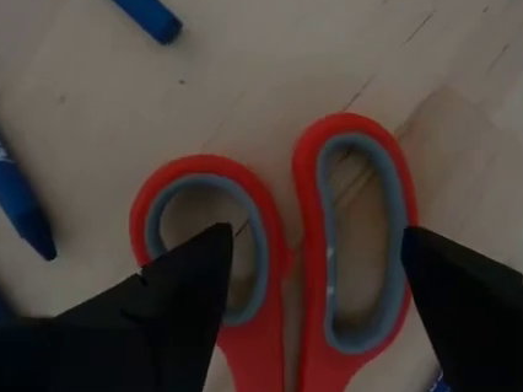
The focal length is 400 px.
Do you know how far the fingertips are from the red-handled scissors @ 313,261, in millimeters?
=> Around 5mm, I'd say.
